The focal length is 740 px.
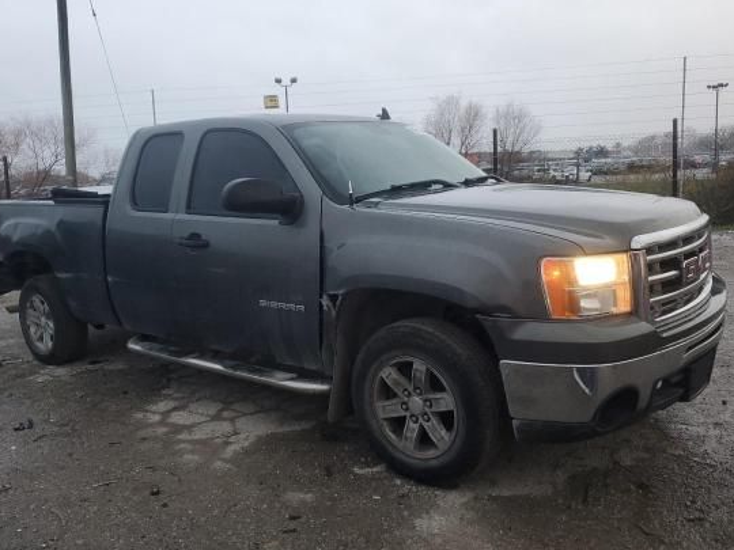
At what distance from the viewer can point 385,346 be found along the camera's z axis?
3643 millimetres

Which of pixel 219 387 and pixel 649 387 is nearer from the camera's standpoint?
pixel 649 387

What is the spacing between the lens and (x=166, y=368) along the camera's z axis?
5887mm

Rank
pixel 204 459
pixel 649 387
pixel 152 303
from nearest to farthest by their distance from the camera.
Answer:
pixel 649 387 → pixel 204 459 → pixel 152 303

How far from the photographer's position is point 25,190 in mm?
22206

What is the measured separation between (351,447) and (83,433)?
1.70 m

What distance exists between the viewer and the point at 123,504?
3.57m

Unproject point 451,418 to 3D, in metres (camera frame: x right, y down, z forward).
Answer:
(0.40, 0.69, 3.55)

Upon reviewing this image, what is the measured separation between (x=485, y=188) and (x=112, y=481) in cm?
263

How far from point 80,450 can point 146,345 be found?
1.02 m

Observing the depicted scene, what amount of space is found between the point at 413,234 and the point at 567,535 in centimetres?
149

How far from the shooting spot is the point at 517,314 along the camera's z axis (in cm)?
318

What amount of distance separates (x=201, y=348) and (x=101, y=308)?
1072 mm

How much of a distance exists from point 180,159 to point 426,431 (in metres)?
2.47

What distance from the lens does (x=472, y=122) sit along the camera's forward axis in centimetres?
1942

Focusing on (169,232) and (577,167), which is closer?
(169,232)

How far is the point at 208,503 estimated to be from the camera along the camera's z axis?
3.55 m

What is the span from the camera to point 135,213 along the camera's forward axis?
499cm

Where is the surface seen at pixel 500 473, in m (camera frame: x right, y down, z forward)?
(0.67, 1.00, 3.76)

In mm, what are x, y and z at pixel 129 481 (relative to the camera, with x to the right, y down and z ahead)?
(-1231, 1072, 3818)

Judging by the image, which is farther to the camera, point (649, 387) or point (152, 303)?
point (152, 303)

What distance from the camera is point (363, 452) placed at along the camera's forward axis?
4094 mm

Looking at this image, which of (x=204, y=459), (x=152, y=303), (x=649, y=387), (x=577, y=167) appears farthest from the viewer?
(x=577, y=167)
